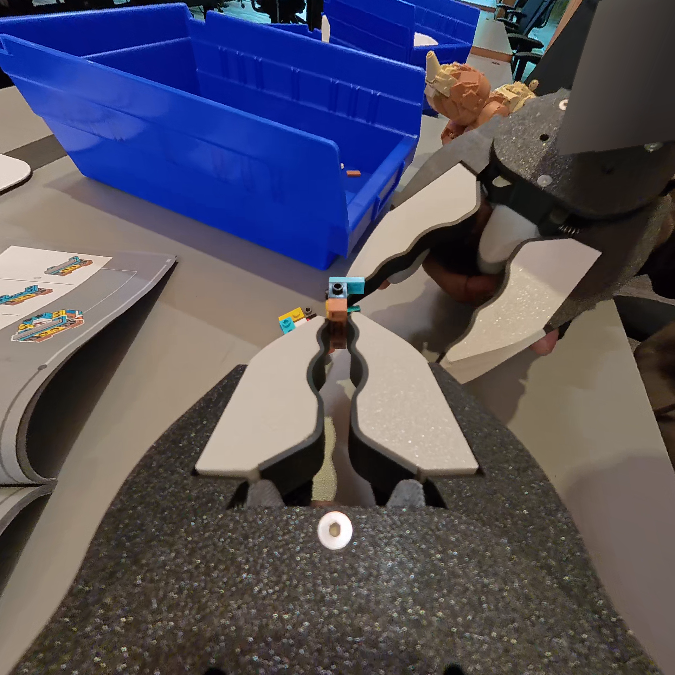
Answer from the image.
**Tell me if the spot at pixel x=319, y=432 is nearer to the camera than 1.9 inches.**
nope

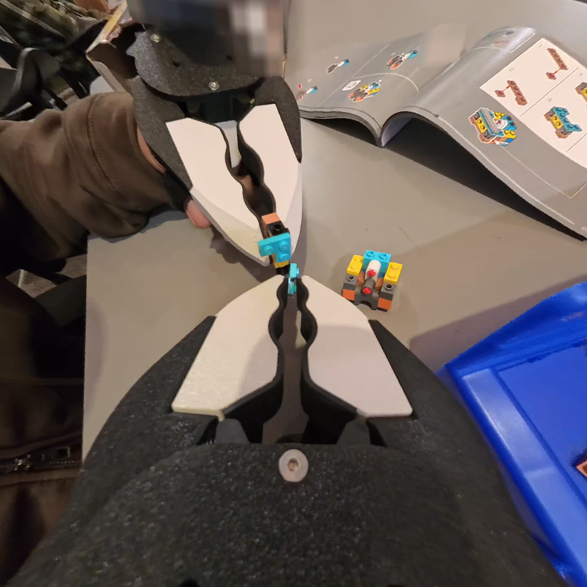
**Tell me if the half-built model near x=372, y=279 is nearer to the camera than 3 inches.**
nope

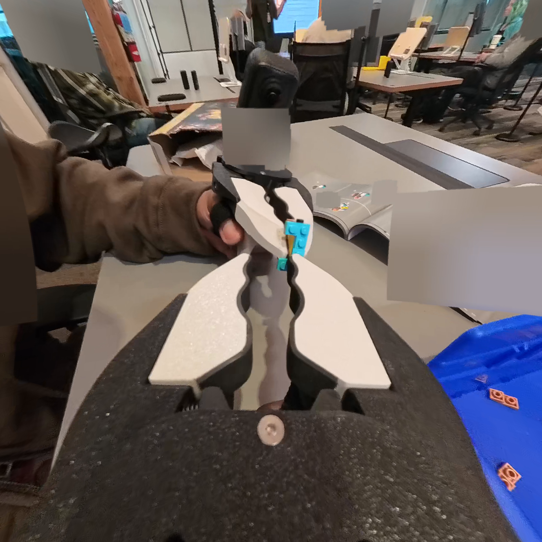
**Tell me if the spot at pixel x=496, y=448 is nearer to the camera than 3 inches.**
nope

